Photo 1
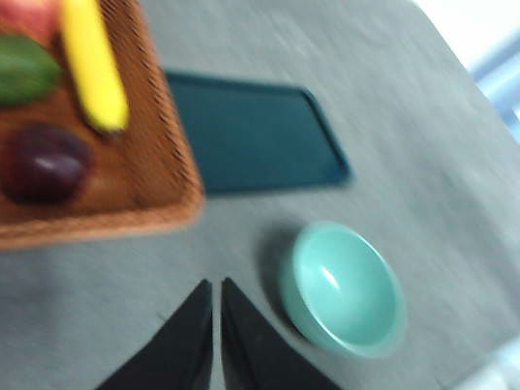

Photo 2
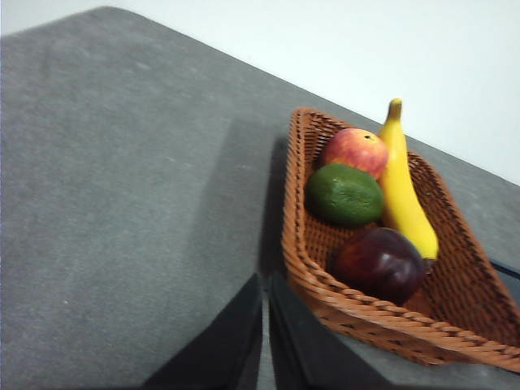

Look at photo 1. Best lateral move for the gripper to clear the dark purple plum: right.
